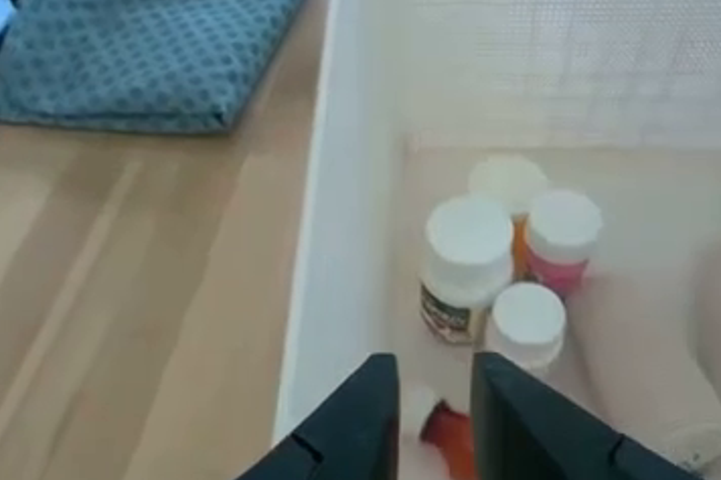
If you stood in front of the camera facing into its lens, which hand would be on the side of the beige roll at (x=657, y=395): left or right? left
Suppose someone pokes the beige roll so it slides right in the picture; does it go toward the centre or away from the centre of the frame? away from the centre
